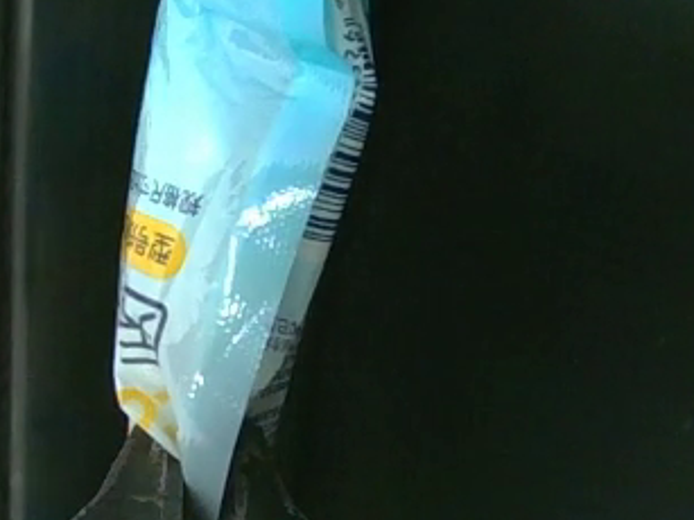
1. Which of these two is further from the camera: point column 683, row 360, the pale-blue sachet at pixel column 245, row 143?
point column 683, row 360
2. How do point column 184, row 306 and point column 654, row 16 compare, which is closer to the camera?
point column 184, row 306
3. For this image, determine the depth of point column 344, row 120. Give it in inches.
4.3
